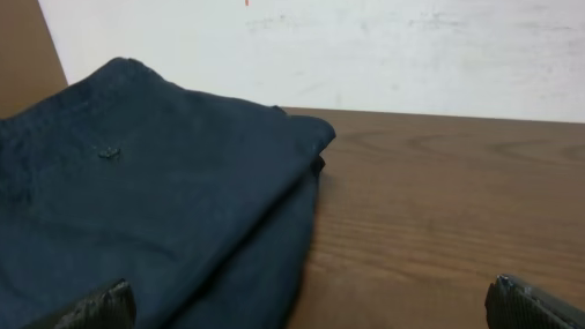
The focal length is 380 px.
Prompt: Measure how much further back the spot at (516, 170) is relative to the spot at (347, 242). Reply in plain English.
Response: About 9.5 centimetres further away.

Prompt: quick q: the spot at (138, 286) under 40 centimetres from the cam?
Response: yes

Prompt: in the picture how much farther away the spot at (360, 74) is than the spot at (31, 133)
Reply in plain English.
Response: Roughly 20.1 centimetres farther from the camera.

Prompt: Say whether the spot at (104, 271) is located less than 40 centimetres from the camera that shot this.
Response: yes

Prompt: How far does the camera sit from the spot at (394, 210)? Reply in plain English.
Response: That's 38.7 centimetres.

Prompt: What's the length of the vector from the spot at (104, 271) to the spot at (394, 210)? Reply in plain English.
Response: The distance is about 27.0 centimetres.

